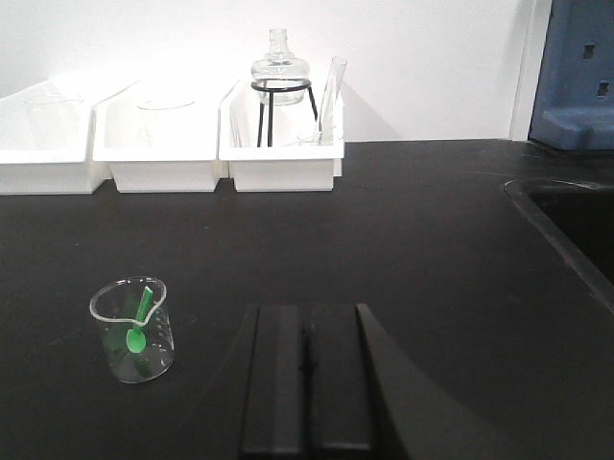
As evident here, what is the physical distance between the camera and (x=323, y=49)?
0.742 m

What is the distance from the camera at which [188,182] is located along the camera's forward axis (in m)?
0.615

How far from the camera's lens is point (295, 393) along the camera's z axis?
0.269ft

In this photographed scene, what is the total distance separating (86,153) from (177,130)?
0.118m

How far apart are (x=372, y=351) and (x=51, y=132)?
2.439 feet

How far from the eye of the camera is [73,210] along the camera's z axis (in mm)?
583

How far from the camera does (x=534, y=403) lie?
0.308 meters

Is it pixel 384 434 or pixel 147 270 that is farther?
pixel 147 270

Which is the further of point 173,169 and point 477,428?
point 173,169

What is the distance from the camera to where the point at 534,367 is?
13.21 inches

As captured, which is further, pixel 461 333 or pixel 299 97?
pixel 299 97

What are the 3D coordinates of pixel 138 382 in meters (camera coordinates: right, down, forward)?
(-0.117, 0.118, 0.333)

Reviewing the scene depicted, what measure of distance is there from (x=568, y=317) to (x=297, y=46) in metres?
0.546

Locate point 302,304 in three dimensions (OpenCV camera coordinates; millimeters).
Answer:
(-4, 78, 408)

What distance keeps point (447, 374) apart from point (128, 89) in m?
0.590

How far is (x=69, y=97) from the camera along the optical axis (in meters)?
0.768

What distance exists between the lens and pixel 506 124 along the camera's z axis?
787 mm

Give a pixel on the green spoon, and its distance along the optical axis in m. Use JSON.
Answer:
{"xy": [141, 314], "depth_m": 0.316}
